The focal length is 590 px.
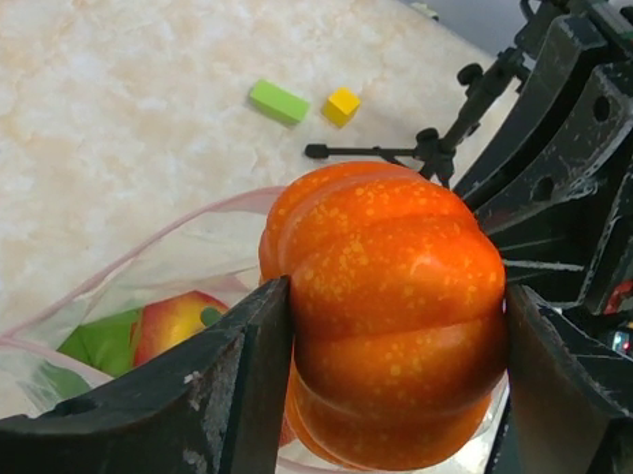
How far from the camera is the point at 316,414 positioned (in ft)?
0.468

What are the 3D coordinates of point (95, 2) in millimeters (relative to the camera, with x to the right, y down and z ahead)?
(-209, -225, 589)

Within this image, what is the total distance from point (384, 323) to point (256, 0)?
0.584m

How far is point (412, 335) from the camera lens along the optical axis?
0.128 metres

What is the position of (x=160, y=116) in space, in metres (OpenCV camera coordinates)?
(-0.138, -0.109, 0.555)

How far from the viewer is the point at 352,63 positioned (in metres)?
0.637

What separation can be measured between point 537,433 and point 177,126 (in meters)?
0.498

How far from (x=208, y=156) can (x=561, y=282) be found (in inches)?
15.42

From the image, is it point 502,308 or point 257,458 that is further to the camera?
point 502,308

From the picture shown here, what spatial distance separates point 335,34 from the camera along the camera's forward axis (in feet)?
2.126

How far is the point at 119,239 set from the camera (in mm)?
501

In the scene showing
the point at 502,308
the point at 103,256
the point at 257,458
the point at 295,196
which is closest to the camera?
the point at 257,458

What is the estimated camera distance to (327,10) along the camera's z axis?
659mm

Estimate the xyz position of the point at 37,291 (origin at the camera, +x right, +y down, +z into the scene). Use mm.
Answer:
(-205, 40, 470)

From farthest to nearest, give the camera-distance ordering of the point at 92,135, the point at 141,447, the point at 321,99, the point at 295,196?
the point at 321,99
the point at 92,135
the point at 295,196
the point at 141,447

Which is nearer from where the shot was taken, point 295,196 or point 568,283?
point 295,196

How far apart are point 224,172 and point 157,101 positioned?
0.301 feet

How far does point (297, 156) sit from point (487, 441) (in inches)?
12.29

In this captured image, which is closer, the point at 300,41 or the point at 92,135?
the point at 92,135

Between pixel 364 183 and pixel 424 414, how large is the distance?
56 mm

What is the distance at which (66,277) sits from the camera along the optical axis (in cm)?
47.9

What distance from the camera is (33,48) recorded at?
1.816ft

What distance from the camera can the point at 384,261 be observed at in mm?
127
